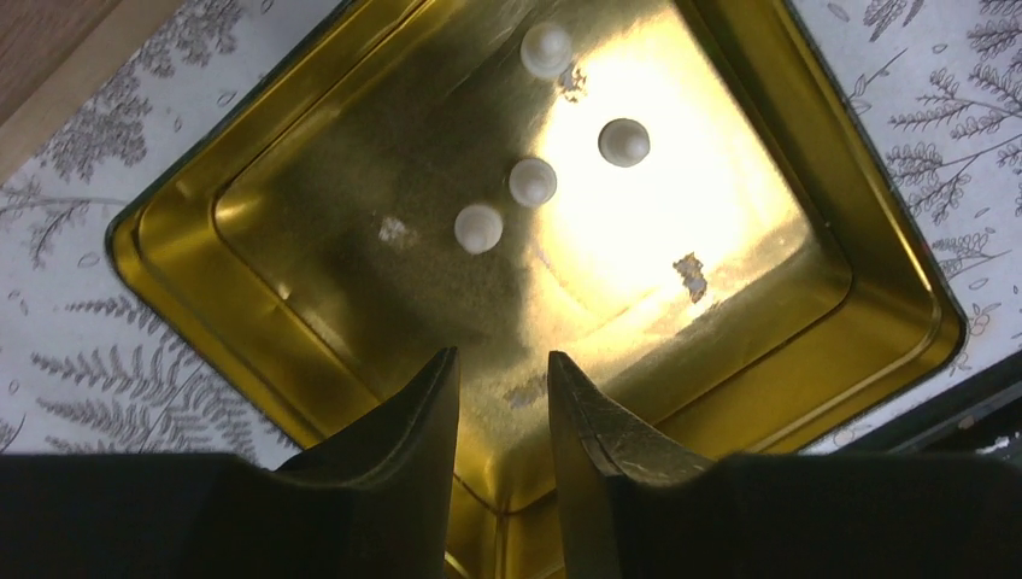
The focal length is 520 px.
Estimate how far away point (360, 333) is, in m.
0.192
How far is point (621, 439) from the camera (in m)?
0.083
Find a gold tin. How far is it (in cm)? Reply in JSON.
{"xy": [718, 268], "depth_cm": 18.5}
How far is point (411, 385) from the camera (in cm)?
11.2
